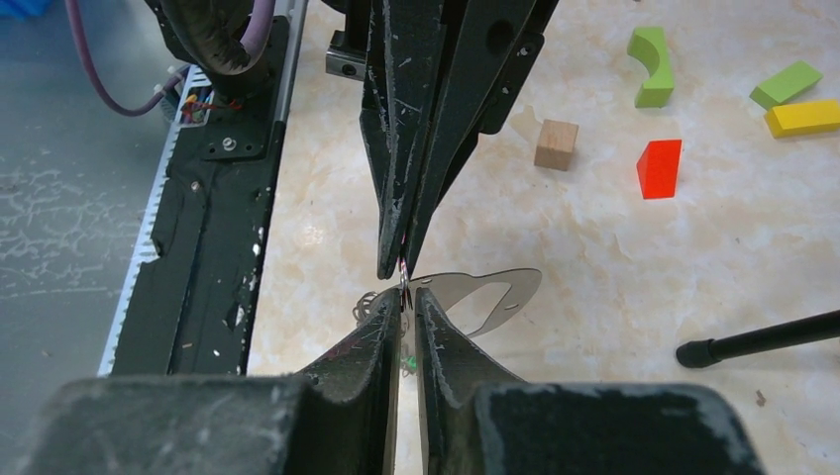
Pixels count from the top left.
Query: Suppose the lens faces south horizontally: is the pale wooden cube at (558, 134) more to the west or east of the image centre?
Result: west
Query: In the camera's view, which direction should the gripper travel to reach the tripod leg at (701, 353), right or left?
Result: right
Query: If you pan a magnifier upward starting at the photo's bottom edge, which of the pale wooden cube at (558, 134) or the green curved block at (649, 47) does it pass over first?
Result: the pale wooden cube
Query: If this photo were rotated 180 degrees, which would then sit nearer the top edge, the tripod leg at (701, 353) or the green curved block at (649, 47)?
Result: the tripod leg
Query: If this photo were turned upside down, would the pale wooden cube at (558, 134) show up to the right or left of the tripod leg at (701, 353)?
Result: right
